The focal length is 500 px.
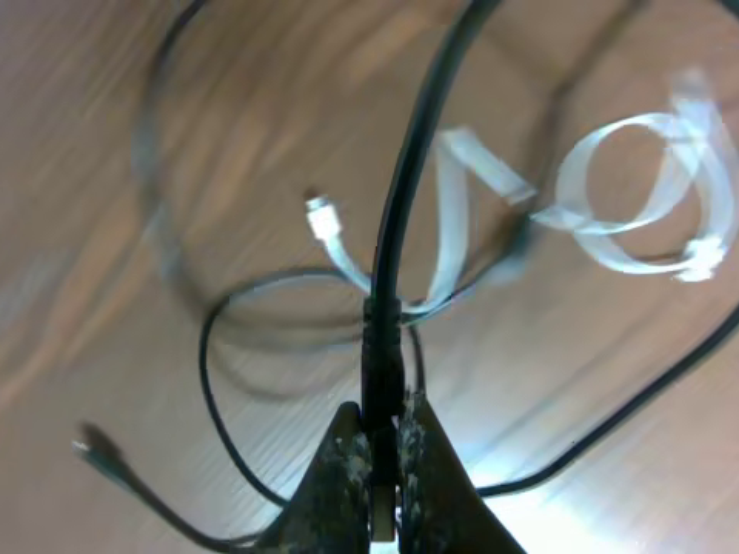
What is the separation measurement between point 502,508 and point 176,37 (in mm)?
344

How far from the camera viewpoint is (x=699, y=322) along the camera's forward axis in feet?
1.044

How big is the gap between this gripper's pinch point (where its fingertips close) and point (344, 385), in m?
0.207

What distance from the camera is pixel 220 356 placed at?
0.962ft

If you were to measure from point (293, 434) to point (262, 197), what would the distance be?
0.141m

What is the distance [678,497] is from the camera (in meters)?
0.318

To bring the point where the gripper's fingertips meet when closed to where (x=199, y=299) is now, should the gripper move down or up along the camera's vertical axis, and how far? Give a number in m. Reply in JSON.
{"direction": "up", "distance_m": 0.021}

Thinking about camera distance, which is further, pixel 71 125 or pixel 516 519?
pixel 516 519

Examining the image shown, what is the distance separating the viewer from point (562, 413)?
0.311 metres

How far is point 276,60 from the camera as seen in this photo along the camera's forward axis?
0.295 meters

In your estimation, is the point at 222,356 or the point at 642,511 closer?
the point at 222,356

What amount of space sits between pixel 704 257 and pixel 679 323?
1.79 inches

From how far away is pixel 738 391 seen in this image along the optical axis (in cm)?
32.1

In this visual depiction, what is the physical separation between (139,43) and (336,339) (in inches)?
8.15

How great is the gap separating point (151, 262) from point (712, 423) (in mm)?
365

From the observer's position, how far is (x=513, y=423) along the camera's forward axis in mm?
308

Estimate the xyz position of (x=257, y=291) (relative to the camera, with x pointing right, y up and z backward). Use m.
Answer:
(-0.066, -0.009, -0.295)

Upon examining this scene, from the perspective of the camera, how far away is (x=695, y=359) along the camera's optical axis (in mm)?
318

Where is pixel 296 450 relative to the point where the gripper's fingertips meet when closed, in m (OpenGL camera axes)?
(-0.044, -0.068, -0.202)

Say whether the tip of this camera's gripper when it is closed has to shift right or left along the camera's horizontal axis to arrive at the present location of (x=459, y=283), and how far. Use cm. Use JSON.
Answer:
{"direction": "right", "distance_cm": 5.4}

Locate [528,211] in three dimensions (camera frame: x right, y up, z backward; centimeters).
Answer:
(9.8, 4.0, -30.8)

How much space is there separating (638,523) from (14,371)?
15.32 inches

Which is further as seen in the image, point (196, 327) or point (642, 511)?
point (642, 511)

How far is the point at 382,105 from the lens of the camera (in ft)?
0.985

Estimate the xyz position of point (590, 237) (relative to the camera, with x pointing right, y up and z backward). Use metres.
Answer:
(0.139, 0.025, -0.311)
